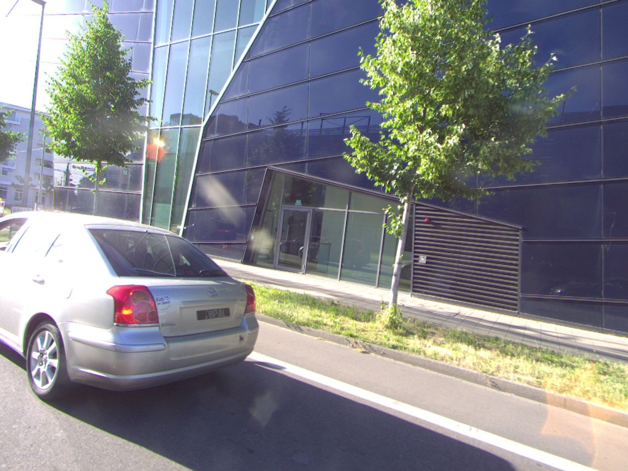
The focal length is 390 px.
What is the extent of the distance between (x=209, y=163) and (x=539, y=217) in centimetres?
1177

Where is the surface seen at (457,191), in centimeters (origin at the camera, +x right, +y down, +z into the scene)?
(258, -76, 703)

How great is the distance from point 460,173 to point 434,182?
938 millimetres

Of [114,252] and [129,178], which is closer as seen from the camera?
[114,252]

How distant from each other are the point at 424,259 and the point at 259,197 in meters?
6.41

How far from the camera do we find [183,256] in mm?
3942

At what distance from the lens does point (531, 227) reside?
987cm

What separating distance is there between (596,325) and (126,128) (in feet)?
44.7

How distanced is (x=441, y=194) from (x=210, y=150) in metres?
11.0

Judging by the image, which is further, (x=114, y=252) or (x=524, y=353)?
(x=524, y=353)

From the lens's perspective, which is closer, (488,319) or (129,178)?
(488,319)

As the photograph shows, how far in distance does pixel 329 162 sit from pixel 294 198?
7110 millimetres

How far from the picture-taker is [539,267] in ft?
31.8

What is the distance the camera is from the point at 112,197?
19052 millimetres

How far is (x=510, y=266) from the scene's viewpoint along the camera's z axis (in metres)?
10.0

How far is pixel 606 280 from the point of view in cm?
905

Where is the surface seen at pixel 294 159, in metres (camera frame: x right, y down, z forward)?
(-0.68, -2.55, 13.63)

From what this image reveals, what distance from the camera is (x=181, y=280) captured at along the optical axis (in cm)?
326

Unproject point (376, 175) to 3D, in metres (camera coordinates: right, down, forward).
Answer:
(1.16, -1.07, 7.21)

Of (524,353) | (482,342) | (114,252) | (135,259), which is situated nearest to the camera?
(114,252)

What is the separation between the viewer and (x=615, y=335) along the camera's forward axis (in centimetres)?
888

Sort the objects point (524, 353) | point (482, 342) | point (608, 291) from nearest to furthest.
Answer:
1. point (524, 353)
2. point (482, 342)
3. point (608, 291)

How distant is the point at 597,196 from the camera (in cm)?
924
